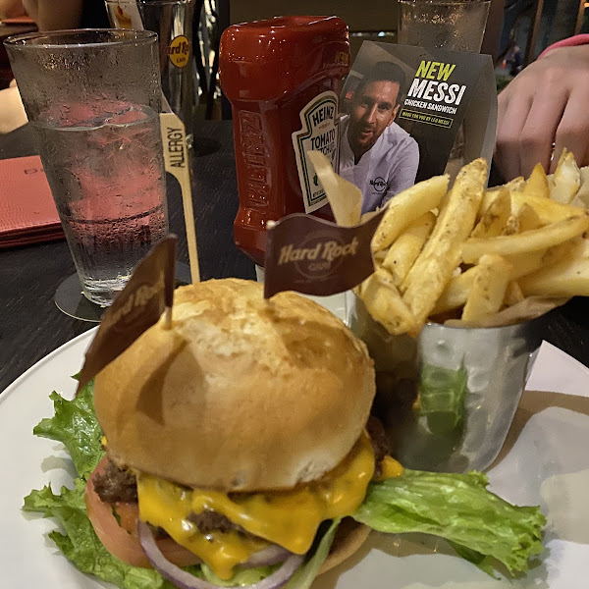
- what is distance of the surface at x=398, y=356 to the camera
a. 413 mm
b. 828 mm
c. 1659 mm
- a
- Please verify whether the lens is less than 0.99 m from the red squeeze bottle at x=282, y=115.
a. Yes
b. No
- a
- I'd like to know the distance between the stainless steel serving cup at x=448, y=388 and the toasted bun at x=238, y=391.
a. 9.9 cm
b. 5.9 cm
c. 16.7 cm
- a
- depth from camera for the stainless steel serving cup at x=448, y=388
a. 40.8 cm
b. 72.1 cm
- a
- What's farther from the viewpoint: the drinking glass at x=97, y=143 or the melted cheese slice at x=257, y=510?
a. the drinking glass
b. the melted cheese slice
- a
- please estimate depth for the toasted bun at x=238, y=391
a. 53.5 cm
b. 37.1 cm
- b
